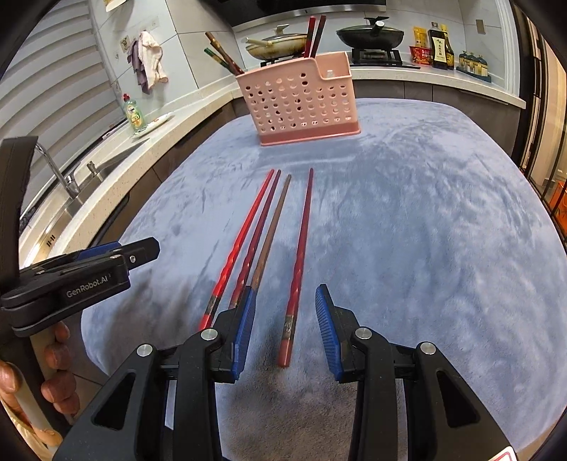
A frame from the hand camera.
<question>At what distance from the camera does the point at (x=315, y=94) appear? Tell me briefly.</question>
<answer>Estimated at 28.9 centimetres.</answer>
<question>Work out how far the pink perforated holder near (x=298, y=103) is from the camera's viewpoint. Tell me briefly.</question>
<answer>It's about 30.6 centimetres away.</answer>
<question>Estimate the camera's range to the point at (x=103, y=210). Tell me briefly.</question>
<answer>It's 32.3 centimetres away.</answer>
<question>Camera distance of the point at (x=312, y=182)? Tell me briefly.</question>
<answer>26.6 centimetres or so.</answer>
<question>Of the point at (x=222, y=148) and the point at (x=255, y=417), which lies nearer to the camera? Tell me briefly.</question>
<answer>The point at (x=255, y=417) is closer to the camera.</answer>
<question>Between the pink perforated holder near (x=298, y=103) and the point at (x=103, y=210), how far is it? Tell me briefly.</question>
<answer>Close to 41.4 centimetres.</answer>
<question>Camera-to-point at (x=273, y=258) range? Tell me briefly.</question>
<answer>It's about 20.6 centimetres away.</answer>
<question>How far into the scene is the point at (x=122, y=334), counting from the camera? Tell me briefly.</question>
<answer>Somewhere near 18.6 centimetres.</answer>
